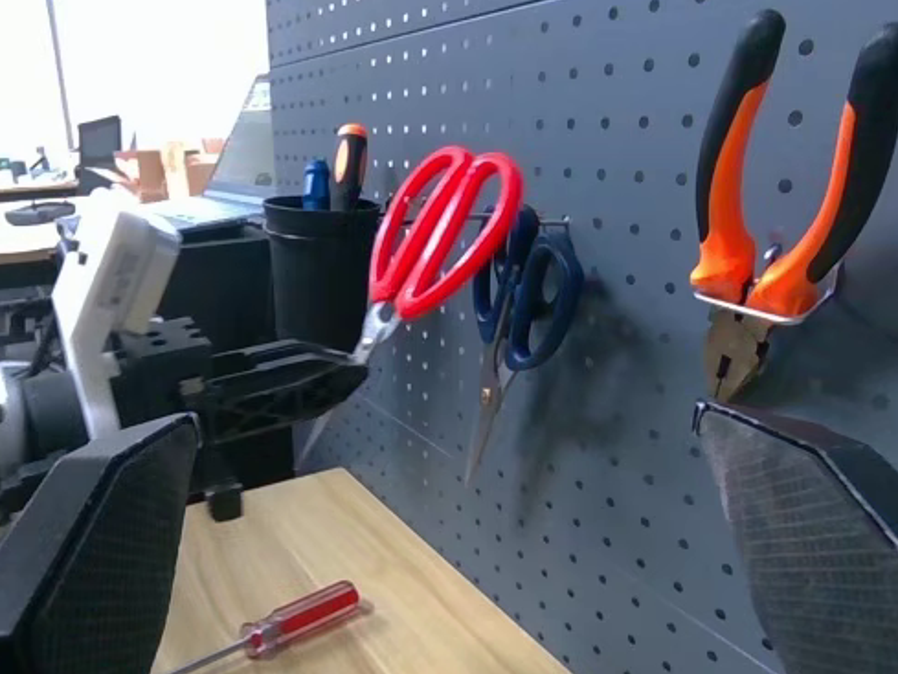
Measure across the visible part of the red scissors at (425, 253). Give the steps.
Actual span: about 10.6 cm
Endpoints: (358, 360), (490, 153)
Span in pixels = sqrt((490 - 358)^2 + (360 - 153)^2) = 246 px
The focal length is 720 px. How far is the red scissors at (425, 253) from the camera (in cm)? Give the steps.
Distance from the camera = focal length * actual span / span in pixels = 720 * 10.6 / 246 = 31.0 cm
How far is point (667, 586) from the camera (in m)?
0.368
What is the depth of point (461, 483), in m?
0.541
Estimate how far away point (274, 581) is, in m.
0.526
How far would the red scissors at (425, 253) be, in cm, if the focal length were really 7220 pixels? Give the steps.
Distance from the camera = focal length * actual span / span in pixels = 7220 * 10.6 / 246 = 311.1 cm
